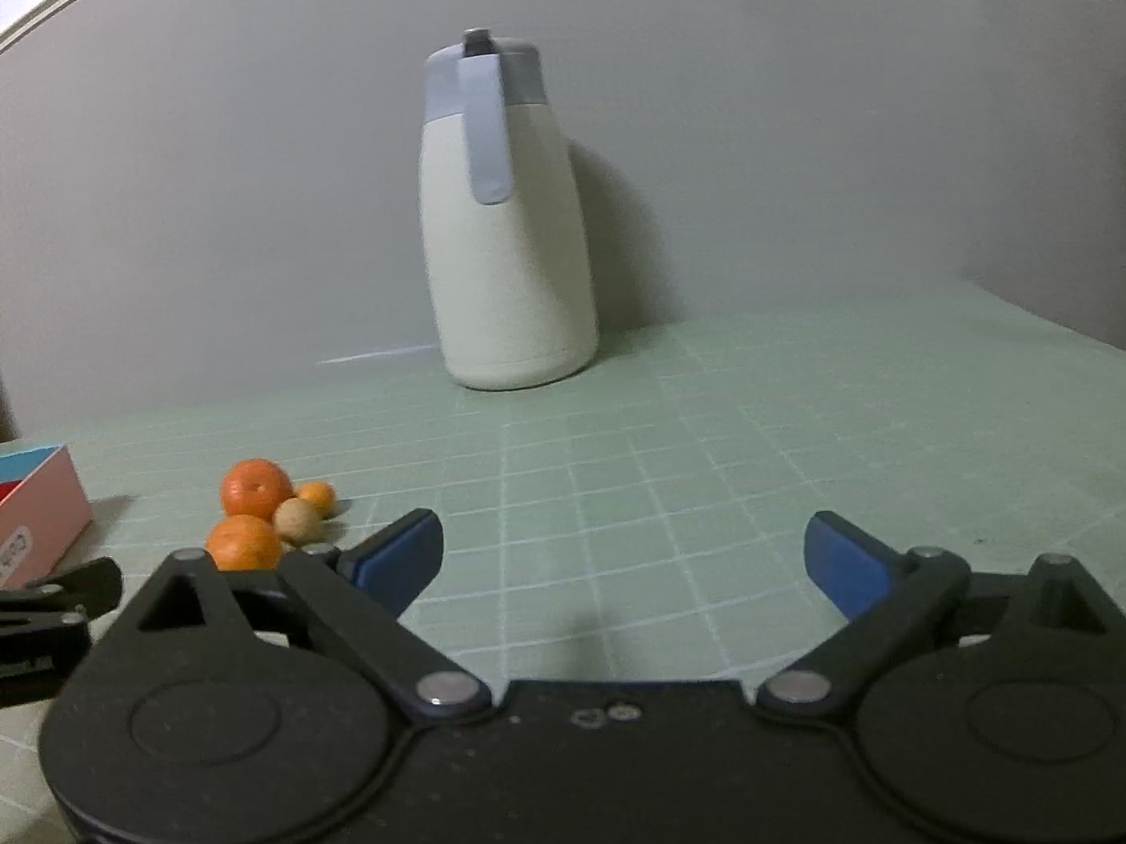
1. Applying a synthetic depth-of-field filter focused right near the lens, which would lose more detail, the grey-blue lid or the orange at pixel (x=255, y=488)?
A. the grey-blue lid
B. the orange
A. the grey-blue lid
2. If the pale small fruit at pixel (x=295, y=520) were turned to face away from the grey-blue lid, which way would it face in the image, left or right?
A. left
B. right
A. left
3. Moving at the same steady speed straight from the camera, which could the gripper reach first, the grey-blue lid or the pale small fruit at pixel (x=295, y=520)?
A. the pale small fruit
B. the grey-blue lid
A. the pale small fruit
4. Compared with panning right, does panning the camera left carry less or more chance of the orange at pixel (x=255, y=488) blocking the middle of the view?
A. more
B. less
A. more
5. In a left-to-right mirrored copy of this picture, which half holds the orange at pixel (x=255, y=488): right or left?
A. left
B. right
B. right
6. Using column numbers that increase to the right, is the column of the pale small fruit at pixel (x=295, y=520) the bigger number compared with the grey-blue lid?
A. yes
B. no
B. no
